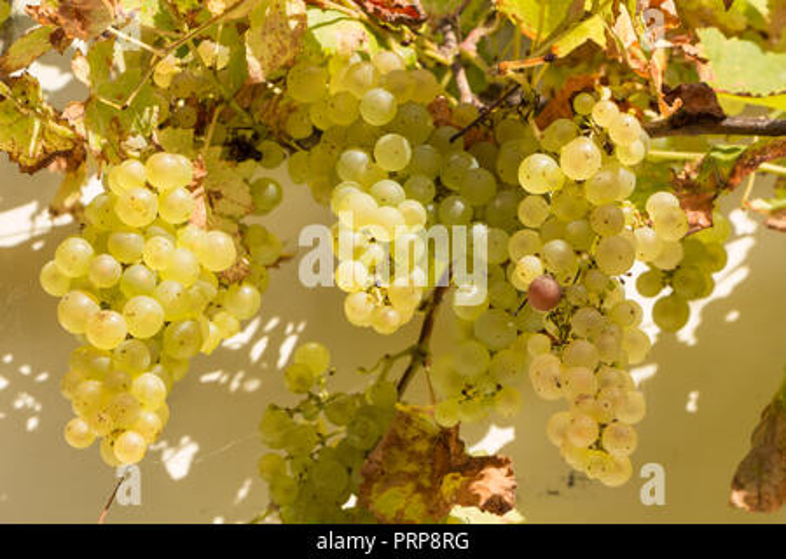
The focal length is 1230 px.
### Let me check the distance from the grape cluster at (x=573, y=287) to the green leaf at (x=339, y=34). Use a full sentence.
The grape cluster at (x=573, y=287) and the green leaf at (x=339, y=34) are 132 mm apart.

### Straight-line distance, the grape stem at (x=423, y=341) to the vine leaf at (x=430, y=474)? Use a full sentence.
The grape stem at (x=423, y=341) and the vine leaf at (x=430, y=474) sit about 66 mm from each other.

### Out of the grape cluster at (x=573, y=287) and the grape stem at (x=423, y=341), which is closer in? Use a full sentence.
Comparing the grape cluster at (x=573, y=287) with the grape stem at (x=423, y=341), the nearer to the camera is the grape cluster.

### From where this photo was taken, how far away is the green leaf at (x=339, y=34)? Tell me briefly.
The depth of the green leaf at (x=339, y=34) is 463 mm.

